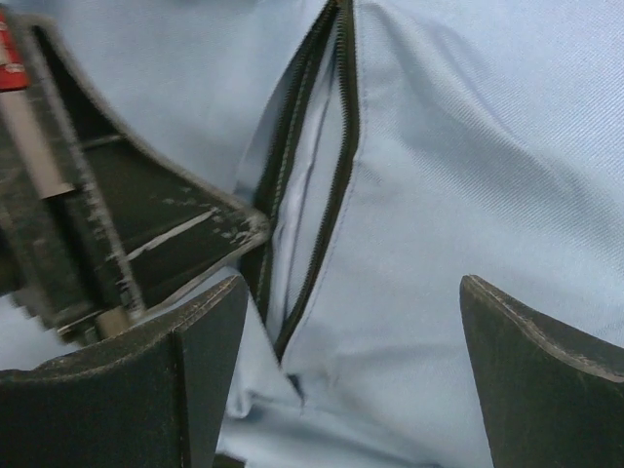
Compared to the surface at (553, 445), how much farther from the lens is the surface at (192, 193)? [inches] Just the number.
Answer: 4
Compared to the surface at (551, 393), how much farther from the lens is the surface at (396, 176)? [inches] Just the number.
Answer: 4
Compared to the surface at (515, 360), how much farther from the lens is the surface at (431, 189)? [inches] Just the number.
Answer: 4
